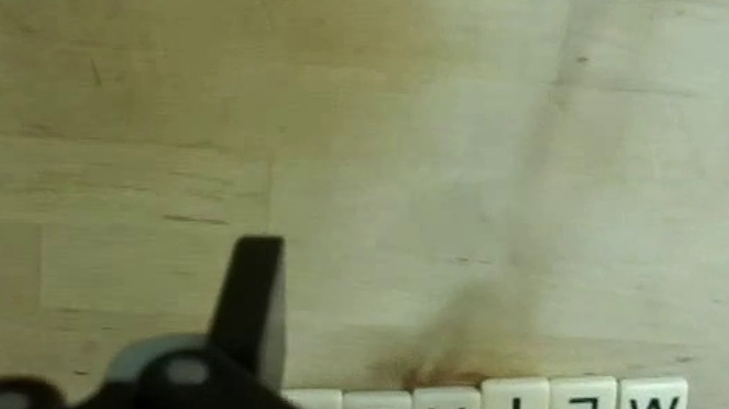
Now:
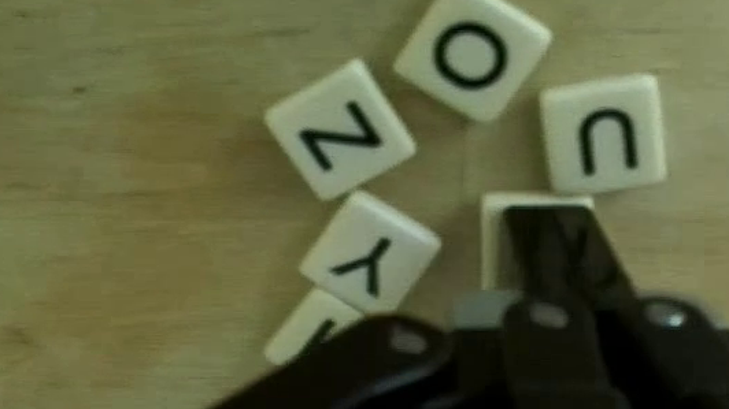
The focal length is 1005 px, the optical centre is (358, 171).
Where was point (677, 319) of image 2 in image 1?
on the gripper
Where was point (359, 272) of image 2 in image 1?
out of view
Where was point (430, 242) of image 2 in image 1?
out of view
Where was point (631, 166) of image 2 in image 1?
out of view
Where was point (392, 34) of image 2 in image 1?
out of view
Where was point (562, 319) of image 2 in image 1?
on the gripper
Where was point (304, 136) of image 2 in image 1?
out of view
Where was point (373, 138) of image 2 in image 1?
out of view
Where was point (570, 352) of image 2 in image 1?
on the gripper
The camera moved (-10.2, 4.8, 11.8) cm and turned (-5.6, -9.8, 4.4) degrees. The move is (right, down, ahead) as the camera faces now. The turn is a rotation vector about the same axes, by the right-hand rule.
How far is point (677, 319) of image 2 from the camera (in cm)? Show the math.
Match in image 1: it moves with the camera, so can't triangulate
Depth by eye ≈ 12.6 cm
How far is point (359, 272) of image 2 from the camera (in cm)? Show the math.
Match in image 1: out of view, so can't triangulate
Depth by eye ≈ 17.6 cm
